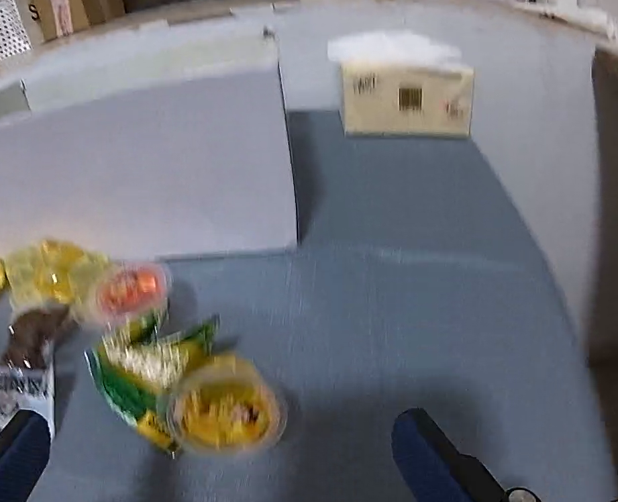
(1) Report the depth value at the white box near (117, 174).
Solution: 21.8 cm
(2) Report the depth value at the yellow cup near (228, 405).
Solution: 14.7 cm
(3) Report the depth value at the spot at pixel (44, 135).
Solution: 19.5 cm
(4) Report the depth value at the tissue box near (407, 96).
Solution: 37.5 cm
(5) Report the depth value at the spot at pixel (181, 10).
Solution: 62.6 cm
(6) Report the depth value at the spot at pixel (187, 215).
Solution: 24.2 cm
